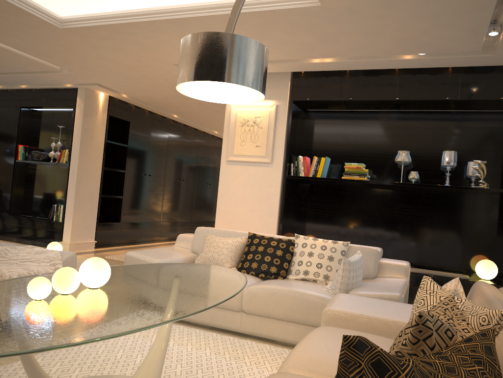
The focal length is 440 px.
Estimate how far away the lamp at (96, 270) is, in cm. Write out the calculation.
Endpoints: (78, 272), (110, 272)
True size ~ 15.3 cm
Size in the image = 110 - 78 = 32 px
Distance = focal length * true size / size in the image = 440 * 15.3 / 32 = 210.4 cm
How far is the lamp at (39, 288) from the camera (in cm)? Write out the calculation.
Endpoints: (26, 288), (52, 288)
True size ~ 10.1 cm
Size in the image = 52 - 26 = 26 px
Distance = focal length * true size / size in the image = 440 * 10.1 / 26 = 170.9 cm
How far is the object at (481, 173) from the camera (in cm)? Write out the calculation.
Endpoints: (479, 160), (481, 187)
True size ~ 28.8 cm
Size in the image = sqrt((481 - 479)**2 + (187 - 160)**2) = 27 px
Distance = focal length * true size / size in the image = 440 * 28.8 / 27 = 469.3 cm
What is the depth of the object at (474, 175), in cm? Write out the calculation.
Endpoints: (469, 161), (473, 186)
True size ~ 28.6 cm
Size in the image = sqrt((473 - 469)**2 + (186 - 161)**2) = 25 px
Distance = focal length * true size / size in the image = 440 * 28.6 / 25 = 503.4 cm
